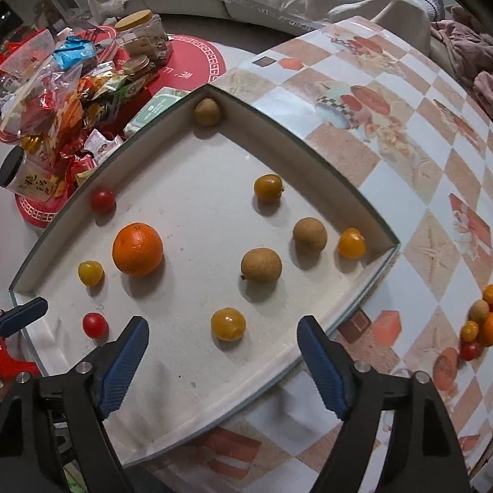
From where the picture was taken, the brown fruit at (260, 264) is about 14 cm away.
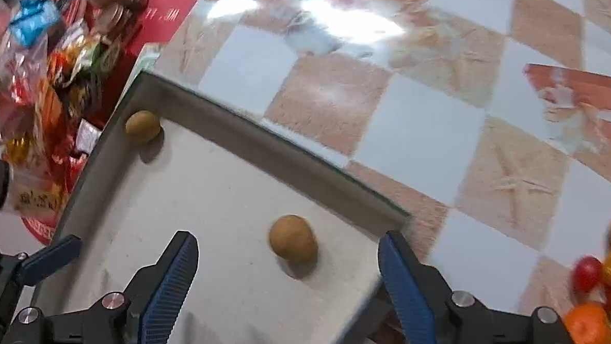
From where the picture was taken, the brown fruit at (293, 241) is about 16 cm away.
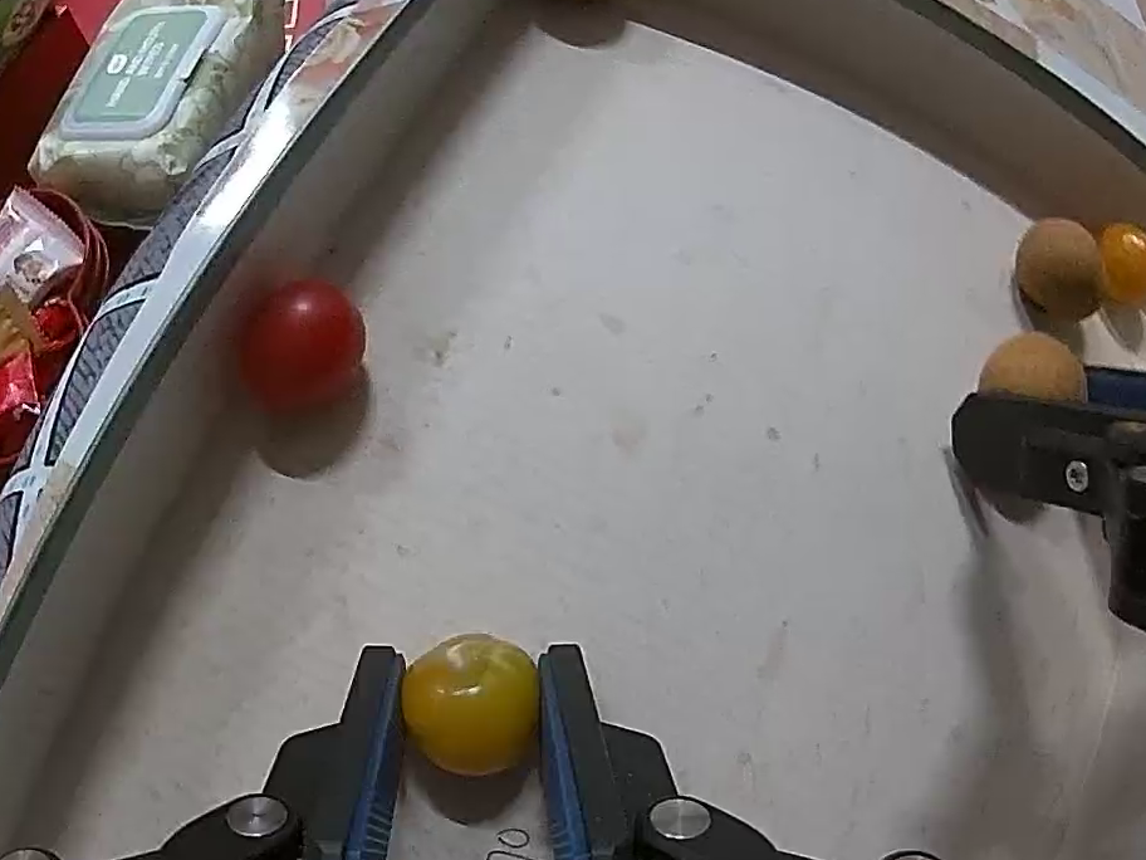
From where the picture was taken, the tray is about 15 cm away.
